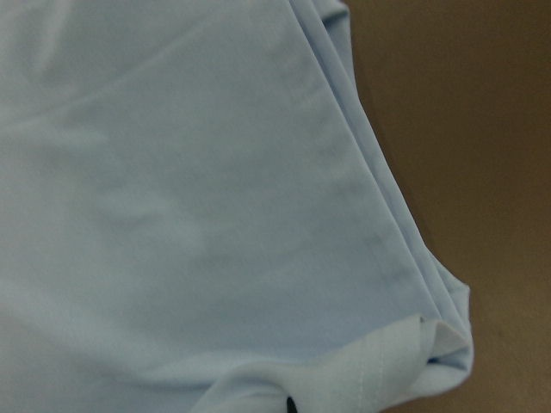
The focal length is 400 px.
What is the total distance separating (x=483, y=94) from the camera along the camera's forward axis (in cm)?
21.2

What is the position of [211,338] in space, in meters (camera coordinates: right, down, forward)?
(-0.040, 0.081, 0.242)

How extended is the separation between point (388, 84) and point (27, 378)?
291 mm

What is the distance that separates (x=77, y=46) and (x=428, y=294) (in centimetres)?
25.2

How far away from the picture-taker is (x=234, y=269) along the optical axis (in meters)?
0.239

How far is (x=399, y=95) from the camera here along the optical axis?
0.219 metres

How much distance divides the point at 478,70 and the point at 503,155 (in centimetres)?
4.7

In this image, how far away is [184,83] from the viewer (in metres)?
0.235

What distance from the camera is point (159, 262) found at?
0.246 metres

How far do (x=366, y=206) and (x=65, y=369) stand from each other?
217 mm

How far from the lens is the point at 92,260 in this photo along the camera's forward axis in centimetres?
25.6

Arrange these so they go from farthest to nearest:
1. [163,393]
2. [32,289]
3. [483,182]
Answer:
[32,289] → [163,393] → [483,182]

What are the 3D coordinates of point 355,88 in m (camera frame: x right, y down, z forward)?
(0.044, -0.065, 0.221)

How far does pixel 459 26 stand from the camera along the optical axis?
21.0 cm

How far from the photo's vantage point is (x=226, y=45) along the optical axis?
0.230 meters

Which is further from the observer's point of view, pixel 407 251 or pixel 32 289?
pixel 32 289

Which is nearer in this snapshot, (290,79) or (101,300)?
(290,79)

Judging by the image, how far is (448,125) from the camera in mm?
216

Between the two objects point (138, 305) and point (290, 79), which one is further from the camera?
point (138, 305)

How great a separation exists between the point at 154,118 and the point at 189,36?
0.170 ft

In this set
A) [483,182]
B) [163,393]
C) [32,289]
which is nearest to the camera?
[483,182]

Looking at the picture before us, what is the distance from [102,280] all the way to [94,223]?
37 millimetres

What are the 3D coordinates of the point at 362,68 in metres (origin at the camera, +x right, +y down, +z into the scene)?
(0.048, -0.076, 0.220)
